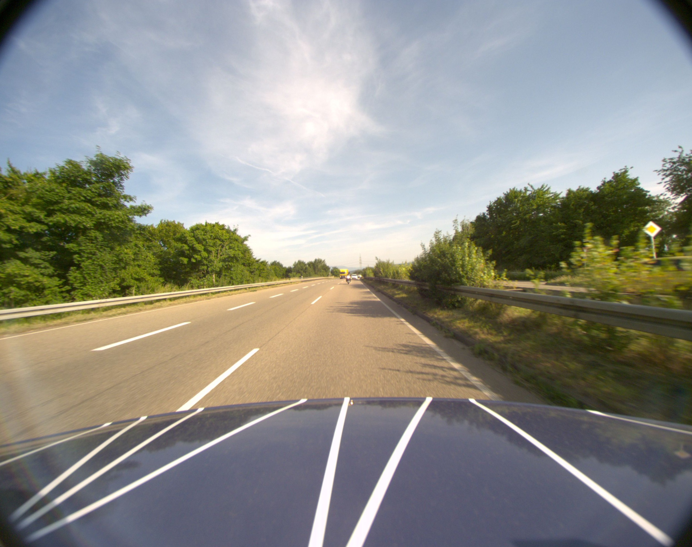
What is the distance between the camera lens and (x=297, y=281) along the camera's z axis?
46042 mm

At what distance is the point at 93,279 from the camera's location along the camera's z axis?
1138cm

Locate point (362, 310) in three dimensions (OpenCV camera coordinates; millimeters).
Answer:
(688, 1524, 10724)

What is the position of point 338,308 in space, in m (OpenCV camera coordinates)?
(-0.42, 1.54, 11.63)

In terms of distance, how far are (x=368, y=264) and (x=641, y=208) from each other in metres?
40.4

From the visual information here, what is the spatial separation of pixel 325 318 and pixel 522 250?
35.7 metres

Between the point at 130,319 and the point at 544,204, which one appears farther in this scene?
the point at 544,204

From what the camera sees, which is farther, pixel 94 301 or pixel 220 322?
pixel 94 301

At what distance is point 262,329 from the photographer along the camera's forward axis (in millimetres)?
7564

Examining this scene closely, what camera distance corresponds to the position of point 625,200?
24151mm

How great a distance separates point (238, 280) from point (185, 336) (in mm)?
20654

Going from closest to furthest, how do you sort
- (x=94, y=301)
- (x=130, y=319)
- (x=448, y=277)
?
1. (x=448, y=277)
2. (x=130, y=319)
3. (x=94, y=301)

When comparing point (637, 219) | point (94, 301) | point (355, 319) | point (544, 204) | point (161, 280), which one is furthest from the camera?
point (544, 204)

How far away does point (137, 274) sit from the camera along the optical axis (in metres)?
16.5

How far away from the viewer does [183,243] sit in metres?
22.7

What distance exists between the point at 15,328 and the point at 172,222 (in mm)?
29273

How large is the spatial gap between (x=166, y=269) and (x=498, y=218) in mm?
41889

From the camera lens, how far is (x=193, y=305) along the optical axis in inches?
580

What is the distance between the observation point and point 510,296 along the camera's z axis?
6035 mm

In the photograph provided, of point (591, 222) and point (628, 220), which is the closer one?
point (628, 220)

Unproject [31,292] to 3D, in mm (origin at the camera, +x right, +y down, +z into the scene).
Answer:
(-12789, 663, 9839)

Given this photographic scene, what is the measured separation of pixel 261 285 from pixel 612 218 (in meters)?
39.1

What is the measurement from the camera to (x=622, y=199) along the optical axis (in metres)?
25.3
